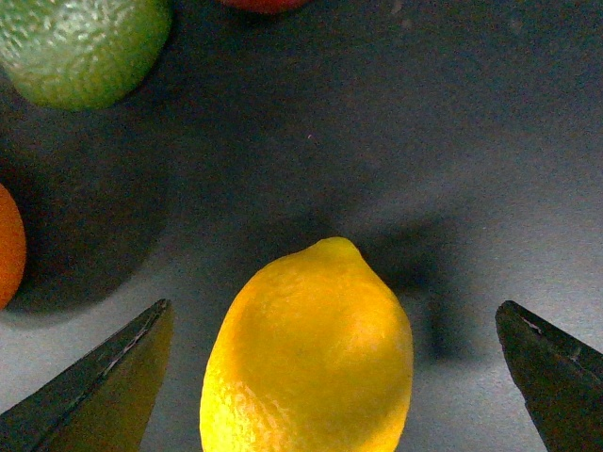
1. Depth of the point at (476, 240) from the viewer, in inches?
5.8
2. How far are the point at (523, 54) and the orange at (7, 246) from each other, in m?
0.232
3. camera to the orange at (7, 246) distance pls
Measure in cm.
16.5
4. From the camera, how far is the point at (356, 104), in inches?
6.3
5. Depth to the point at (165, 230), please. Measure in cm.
17.7
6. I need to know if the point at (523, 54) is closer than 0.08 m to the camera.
no
